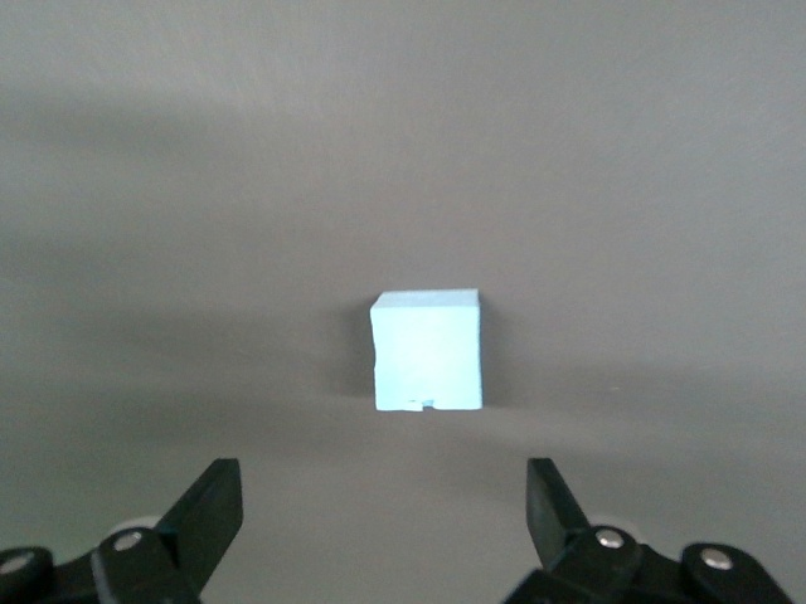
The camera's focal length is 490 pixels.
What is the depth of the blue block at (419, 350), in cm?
27.7
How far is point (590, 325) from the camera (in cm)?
32.3
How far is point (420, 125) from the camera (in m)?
0.31
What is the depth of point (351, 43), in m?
0.30
